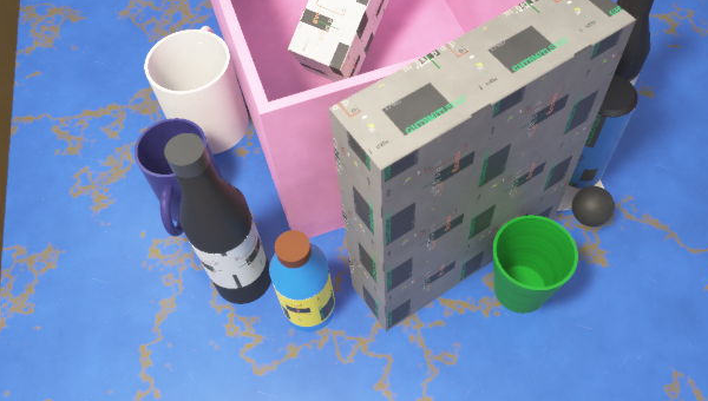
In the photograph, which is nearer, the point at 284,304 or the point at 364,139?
the point at 364,139

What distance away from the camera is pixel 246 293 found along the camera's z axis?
0.68 meters

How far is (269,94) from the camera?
2.726 ft

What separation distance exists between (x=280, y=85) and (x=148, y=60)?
16.9cm

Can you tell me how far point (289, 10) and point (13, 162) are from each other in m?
0.39

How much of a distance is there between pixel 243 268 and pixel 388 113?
10.13 inches

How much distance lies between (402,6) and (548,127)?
429 mm

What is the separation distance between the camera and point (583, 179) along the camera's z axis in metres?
0.72

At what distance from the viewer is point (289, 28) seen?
34.90 inches

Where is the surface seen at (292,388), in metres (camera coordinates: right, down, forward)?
(-0.059, 0.180, 0.647)

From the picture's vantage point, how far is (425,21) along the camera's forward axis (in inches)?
34.68

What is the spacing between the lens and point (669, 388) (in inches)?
24.72

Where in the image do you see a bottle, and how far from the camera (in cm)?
(217,223), 56.7 cm

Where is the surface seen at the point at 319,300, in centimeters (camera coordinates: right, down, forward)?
(-3.2, 9.1, 62.1)

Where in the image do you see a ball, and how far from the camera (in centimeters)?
[592, 206], 68.6 centimeters

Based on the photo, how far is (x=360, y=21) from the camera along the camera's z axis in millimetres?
726

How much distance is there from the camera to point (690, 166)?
0.75m

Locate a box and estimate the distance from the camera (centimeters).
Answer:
[471, 143], 46.8 centimeters

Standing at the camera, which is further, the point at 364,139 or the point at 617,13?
the point at 617,13
